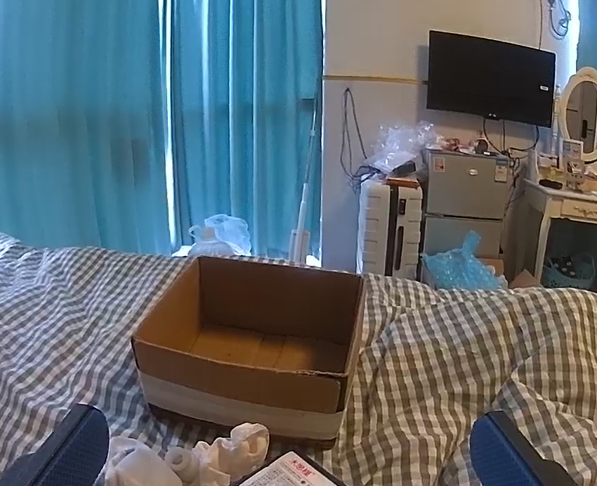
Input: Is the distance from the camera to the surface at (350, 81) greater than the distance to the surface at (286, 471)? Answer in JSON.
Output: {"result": true}
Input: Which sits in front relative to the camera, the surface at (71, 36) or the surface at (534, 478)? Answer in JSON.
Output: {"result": "surface at (534, 478)"}
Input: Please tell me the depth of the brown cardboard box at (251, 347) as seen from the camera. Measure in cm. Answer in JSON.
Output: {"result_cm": 56}
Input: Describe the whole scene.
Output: This is a bedroom seen from over a bed with a checkered cover, where an open cardboard box sits near some white items. Teal curtains hang along the back on the left. On the right there are a white suitcase, a small grey fridge, a wall-mounted television and a white dressing table with a mirror.
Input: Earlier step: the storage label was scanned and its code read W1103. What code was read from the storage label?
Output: W1103
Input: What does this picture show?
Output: It shows an open, empty cardboard box on a checkered bed in a lived-in bedroom, with two dark blue gripper fingers at the lower edge.
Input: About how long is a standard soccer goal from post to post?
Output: A standard soccer goal is about 7.32 metres wide between the posts.
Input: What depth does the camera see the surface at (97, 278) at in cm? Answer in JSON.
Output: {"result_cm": 74}
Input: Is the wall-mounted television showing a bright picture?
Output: No, its screen is dark.
